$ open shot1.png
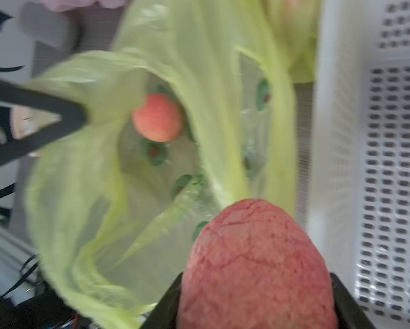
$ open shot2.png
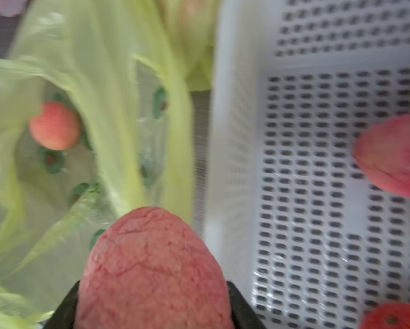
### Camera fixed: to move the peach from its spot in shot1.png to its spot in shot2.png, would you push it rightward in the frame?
no

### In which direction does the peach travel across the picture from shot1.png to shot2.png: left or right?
left

